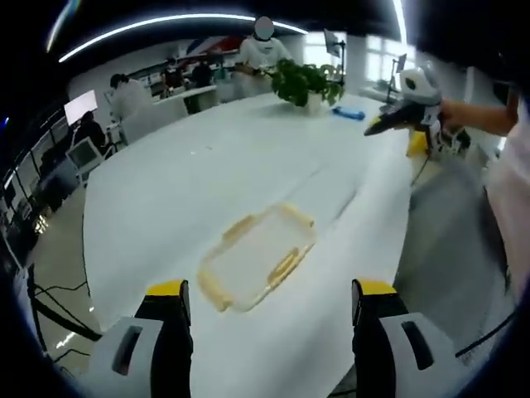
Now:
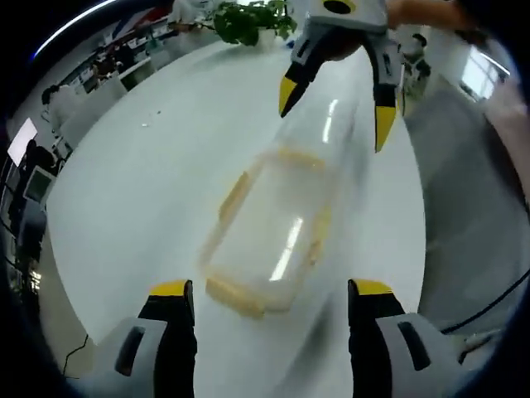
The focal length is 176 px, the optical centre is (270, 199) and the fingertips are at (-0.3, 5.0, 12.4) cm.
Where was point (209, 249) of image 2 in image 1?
[208, 257]
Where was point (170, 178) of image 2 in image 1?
[200, 201]
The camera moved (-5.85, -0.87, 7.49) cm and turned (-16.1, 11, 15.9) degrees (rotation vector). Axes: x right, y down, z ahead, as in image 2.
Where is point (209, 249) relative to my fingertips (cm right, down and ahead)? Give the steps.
Same point in image 1: (208, 257)
Lens distortion: too large to triangulate
Depth by eye ~ 18.0 cm
Right of the camera ~ -6.7 cm
Down from the camera ~ 5.5 cm
Offset = (right, down, depth) - fingertips = (-6.7, 5.5, 18.0) - (-0.3, 5.0, 12.4) = (-6.4, 0.5, 5.6) cm
Between the fingers? no
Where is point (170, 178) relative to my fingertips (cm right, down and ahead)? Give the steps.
Same point in image 1: (200, 201)
Lens distortion: too large to triangulate
Depth by eye ~ 23.2 cm
Right of the camera ~ -15.0 cm
Down from the camera ~ -3.1 cm
Offset = (right, down, depth) - fingertips = (-15.0, -3.1, 23.2) - (-0.3, 5.0, 12.4) = (-14.7, -8.1, 10.8) cm
Between the fingers? no
